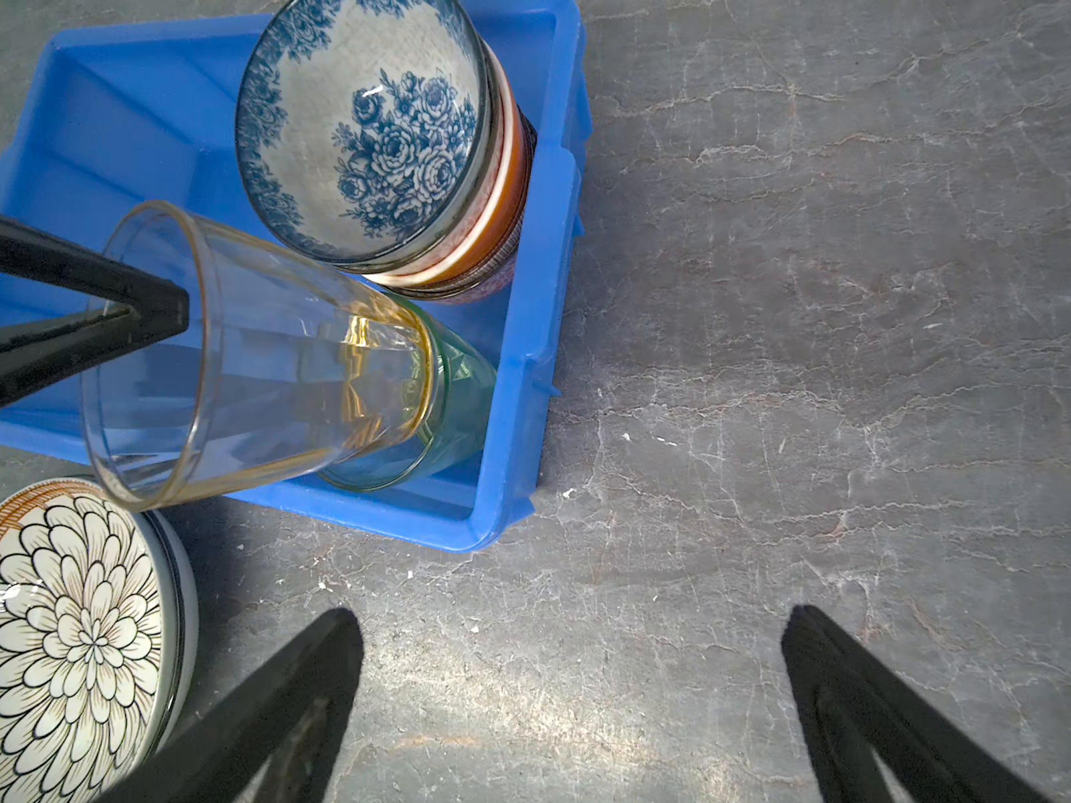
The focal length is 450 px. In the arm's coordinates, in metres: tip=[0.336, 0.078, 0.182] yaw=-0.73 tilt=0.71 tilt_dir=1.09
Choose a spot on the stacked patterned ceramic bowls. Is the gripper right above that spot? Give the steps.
Stacked patterned ceramic bowls: at (364, 132)
Where the gripper would land: (631, 544)
Offset right in the picture ≈ -0.121 m
Offset up in the picture ≈ 0.196 m
Picture right, in the arm's axes = (cos(yaw), sin(yaw)) = (cos(-0.73), sin(-0.73)) = (0.745, -0.667)
Picture up, in the arm's axes = (-sin(yaw), cos(yaw)) = (0.667, 0.745)
Move = offset right × picture right + offset up × picture up = -0.121 × (0.745, -0.667) + 0.196 × (0.667, 0.745) = (0.041, 0.227) m
Goal = tip + move = (0.336, 0.078) + (0.041, 0.227) = (0.377, 0.305) m
Length of the move = √(0.041² + 0.227²) = 0.231 m
Lined up (within 0.02 m)? 0.231 ≥ 0.02, so no
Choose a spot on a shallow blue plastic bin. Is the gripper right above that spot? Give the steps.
Shallow blue plastic bin: at (545, 209)
Where the gripper would land: (631, 544)
Offset right in the picture ≈ -0.024 m
Offset up in the picture ≈ 0.139 m
Picture right, in the arm's axes = (cos(yaw), sin(yaw)) = (cos(-0.73), sin(-0.73)) = (0.745, -0.667)
Picture up, in the arm's axes = (-sin(yaw), cos(yaw)) = (0.667, 0.745)
Move = offset right × picture right + offset up × picture up = -0.024 × (0.745, -0.667) + 0.139 × (0.667, 0.745) = (0.075, 0.120) m
Goal = tip + move = (0.336, 0.078) + (0.075, 0.120) = (0.411, 0.198) m
Length of the move = √(0.075² + 0.120²) = 0.142 m
Lined up (within 0.02 m)? 0.142 ≥ 0.02, so no
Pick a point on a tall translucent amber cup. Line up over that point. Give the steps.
Tall translucent amber cup: at (254, 361)
Where the gripper would land: (631, 544)
Offset right in the picture ≈ -0.087 m
Offset up in the picture ≈ 0.061 m
Picture right, in the arm's axes = (cos(yaw), sin(yaw)) = (cos(-0.73), sin(-0.73)) = (0.745, -0.667)
Picture up, in the arm's axes = (-sin(yaw), cos(yaw)) = (0.667, 0.745)
Move = offset right × picture right + offset up × picture up = -0.087 × (0.745, -0.667) + 0.061 × (0.667, 0.745) = (-0.024, 0.103) m
Goal = tip + move = (0.336, 0.078) + (-0.024, 0.103) = (0.312, 0.181) m
Length of the move = √((-0.024)² + 0.103²) = 0.106 m
Lined up to begin with (within 0.02 m)? 0.106 ≥ 0.02, so no
